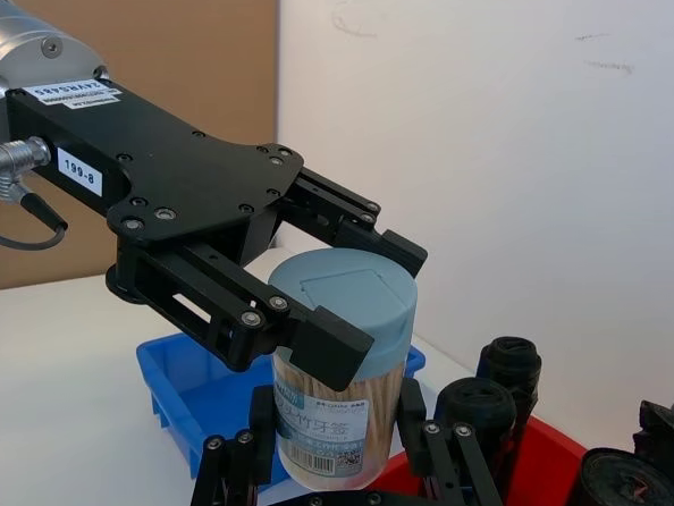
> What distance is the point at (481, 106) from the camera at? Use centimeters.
The point at (481, 106) sits about 48.8cm away.
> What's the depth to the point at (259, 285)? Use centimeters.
12.0cm, roughly.
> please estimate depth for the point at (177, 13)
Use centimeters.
The camera is 69.2cm from the point at (177, 13).
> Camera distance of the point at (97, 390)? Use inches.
Looks like 18.5in.
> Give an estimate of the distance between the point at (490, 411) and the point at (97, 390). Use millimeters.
approx 416mm
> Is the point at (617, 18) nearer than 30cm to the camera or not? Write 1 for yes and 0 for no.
0
